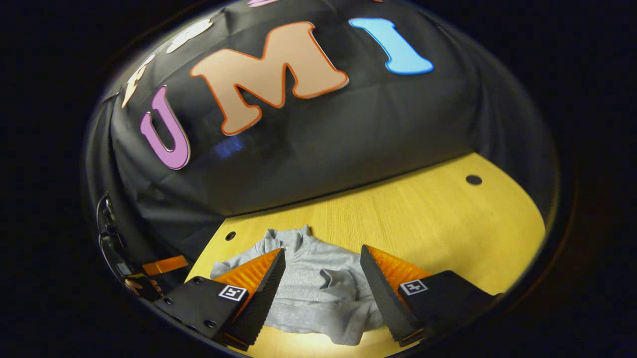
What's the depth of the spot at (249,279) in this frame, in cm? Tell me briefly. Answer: The spot at (249,279) appears at a camera distance of 8.0 centimeters.
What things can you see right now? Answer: I can see a grey garment, a wooden table, two gripper fingers, a black cloth backdrop and some colourful letters.
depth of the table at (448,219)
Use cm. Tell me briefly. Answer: The camera is separated from the table at (448,219) by 25.6 centimeters.
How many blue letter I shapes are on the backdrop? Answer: Just one.
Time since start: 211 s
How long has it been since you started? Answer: It has been 211 seconds since I started.
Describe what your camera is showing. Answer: A wide-angle view shows my gripper's two fingers over a grey piece of clothing on a light wooden table, with a black backdrop bearing large letters behind it.
